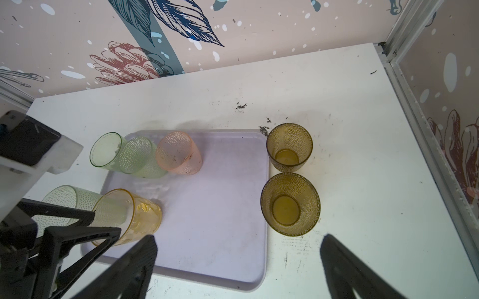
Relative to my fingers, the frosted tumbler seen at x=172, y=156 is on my left.
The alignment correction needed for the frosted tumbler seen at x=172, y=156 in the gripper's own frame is 139 mm left and 92 mm down.
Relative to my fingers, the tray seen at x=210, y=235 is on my left.
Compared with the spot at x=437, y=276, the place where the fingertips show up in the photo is higher.
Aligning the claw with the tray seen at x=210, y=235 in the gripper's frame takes 51 mm left and 194 mm down.
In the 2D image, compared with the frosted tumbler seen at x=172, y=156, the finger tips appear lower.
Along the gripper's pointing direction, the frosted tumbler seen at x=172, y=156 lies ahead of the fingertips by 253 mm.
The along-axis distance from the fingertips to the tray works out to 151 mm.
